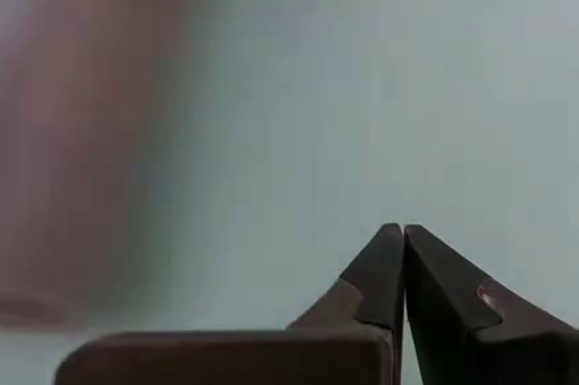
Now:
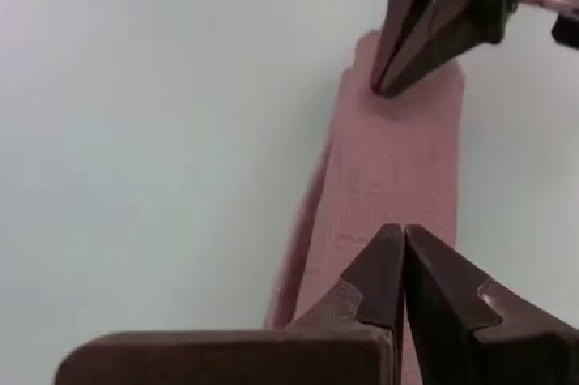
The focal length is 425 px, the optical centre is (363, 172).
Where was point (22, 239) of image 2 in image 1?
out of view
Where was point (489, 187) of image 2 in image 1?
[298, 34]
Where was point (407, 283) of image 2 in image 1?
on the gripper
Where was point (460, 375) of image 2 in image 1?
on the gripper
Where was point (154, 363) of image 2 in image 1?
on the gripper
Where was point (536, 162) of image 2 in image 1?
out of view
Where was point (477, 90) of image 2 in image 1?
out of view
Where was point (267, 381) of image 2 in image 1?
on the gripper
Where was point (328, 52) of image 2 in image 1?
out of view
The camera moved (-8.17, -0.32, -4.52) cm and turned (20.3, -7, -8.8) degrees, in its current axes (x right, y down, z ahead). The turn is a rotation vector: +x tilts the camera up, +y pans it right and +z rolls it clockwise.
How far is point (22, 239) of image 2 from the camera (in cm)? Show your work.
Match in image 1: out of view, so can't triangulate
Depth by eye ≈ 18.7 cm
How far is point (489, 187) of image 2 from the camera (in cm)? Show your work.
Match in image 1: (298, 34)
Lens distortion: small
Without the rotation = (298, 34) rotated by (-20.3, 7, 8.8) degrees = (362, 185)
Disparity in x = 362 - 489 = -127 px
Pixels from centre = 362 - 363 = -1 px
Depth = (focal length * move right - pixels from centre * move ahead) / disparity = (425 * (-8.17) - (-1) * (-4.52)) / (-127) = (-3472.25 - 4.52) / (-127) = -3476.77 / (-127) = 27.4 cm
